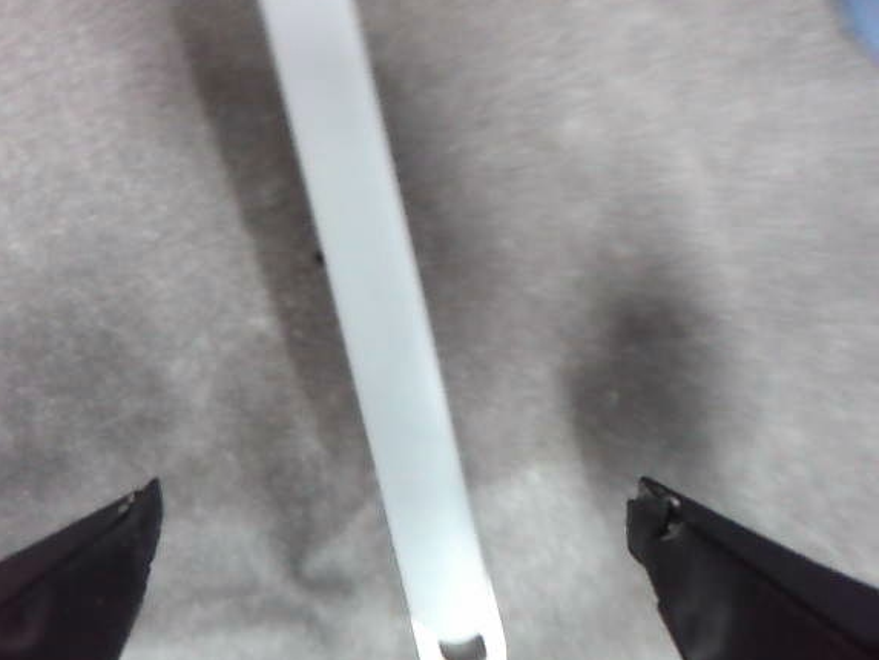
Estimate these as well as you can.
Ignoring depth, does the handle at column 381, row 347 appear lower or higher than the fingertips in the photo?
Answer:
higher
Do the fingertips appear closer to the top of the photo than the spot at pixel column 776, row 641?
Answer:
yes
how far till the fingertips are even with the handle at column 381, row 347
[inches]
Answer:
1.0 inches
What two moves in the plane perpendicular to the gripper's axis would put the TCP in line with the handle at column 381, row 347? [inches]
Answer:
left by 0.2 inches, up by 0.9 inches
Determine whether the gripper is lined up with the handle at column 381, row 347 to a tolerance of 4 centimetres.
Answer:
yes
